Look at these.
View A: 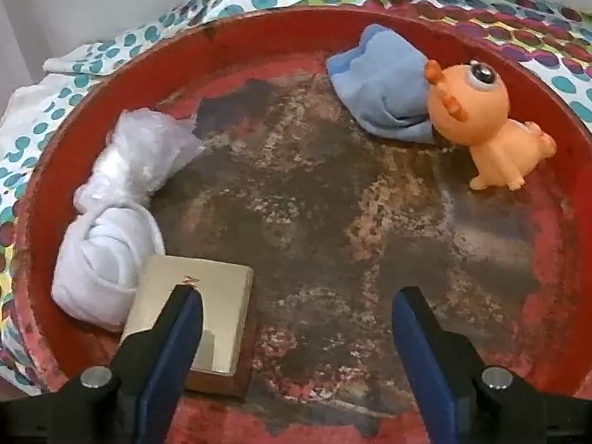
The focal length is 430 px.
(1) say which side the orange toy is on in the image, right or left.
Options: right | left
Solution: right
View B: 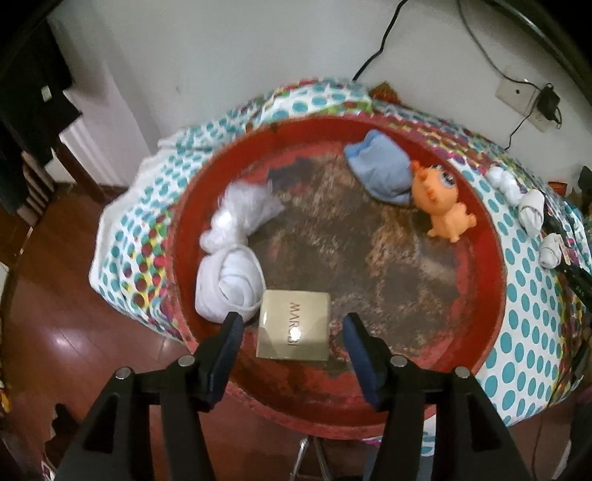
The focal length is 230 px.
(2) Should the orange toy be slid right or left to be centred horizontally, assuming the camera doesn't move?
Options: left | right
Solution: left
